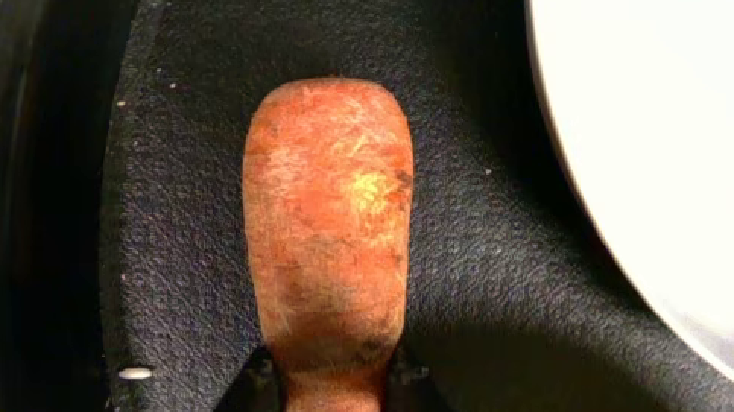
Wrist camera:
(1) Estimate the camera's range to pixel (174, 254).
Solution: Pixel (174, 254) is at a depth of 10.3cm.
(2) Depth of pixel (635, 409) from the viewer?
Solution: Measured from the camera, pixel (635, 409) is 11.8cm away.
(3) Answer this for the image: pixel (280, 333) closer to the camera than pixel (488, 177)? Reply YES or NO.
Solution: YES.
(4) How far does pixel (280, 333) sit from pixel (677, 268)?
Solution: The straight-line distance between pixel (677, 268) and pixel (280, 333) is 8.4cm.
